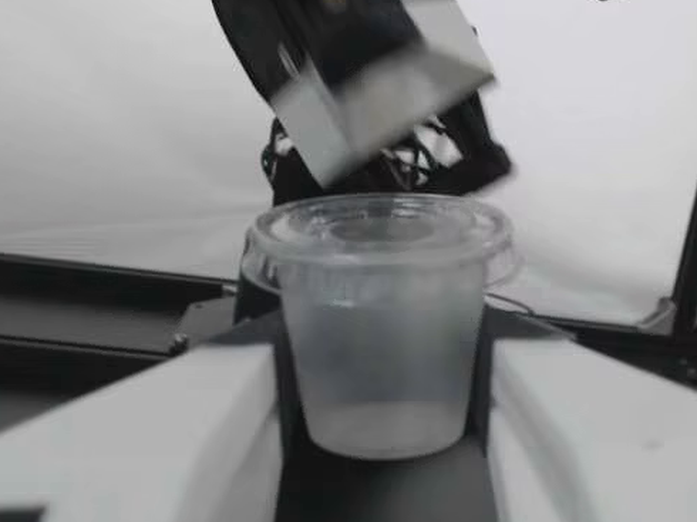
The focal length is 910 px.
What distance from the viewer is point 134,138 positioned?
852 mm

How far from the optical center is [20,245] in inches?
33.84

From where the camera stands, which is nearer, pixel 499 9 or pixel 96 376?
pixel 96 376

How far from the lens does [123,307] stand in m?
0.714

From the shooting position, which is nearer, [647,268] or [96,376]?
[96,376]

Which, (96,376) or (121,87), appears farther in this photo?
(121,87)

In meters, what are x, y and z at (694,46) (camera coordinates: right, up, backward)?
(0.287, 0.179, -0.742)

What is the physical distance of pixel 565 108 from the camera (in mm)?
782

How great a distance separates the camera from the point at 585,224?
810 mm

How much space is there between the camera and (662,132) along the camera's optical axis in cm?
77.1

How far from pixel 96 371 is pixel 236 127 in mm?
354

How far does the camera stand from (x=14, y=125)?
0.828 m

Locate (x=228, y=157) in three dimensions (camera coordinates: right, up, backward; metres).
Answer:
(-0.114, 0.099, -0.876)

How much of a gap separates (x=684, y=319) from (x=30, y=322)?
0.527 metres

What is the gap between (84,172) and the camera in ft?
2.806

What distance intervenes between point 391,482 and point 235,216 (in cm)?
45.9

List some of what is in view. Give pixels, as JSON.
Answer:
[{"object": "cup", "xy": [381, 332]}, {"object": "clear round lid", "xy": [379, 225]}]

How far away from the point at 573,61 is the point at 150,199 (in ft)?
1.347
